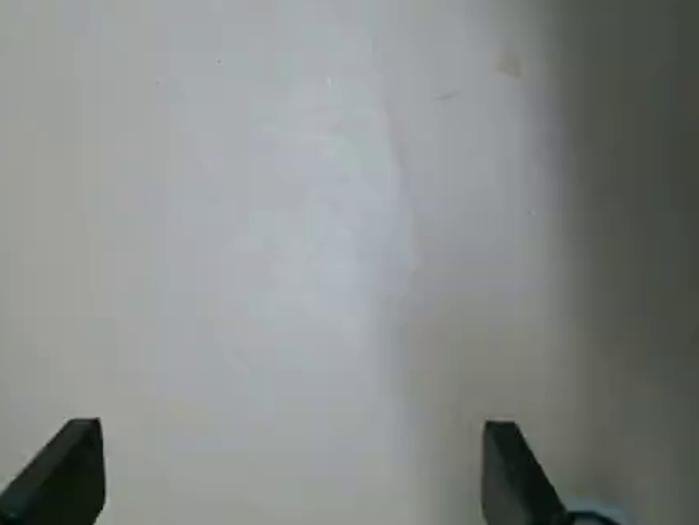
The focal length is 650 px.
the spot at (417, 392) z-depth: 21.2 inches
camera-to-spot at (248, 271) distance: 20.5 inches
depth reading for the spot at (93, 7): 18.0 inches
closer to viewer the spot at (173, 500) vs the spot at (63, 456): The spot at (63, 456)
